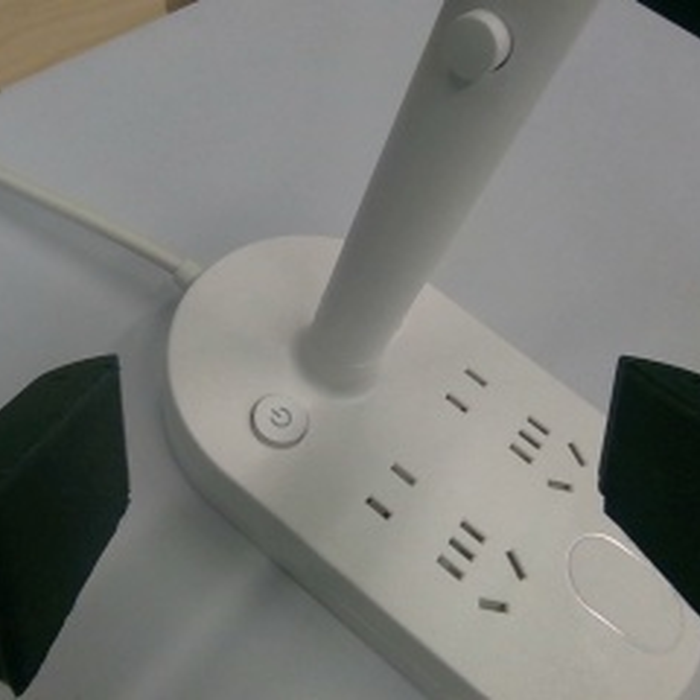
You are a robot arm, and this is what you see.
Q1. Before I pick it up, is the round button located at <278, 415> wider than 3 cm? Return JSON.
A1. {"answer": false}

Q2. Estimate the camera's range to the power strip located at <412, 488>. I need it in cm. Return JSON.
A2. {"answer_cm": 17.7}

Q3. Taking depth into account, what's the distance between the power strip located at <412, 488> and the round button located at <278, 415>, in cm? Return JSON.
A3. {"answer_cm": 4.3}

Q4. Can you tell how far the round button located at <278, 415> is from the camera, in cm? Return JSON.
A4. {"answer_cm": 17.7}

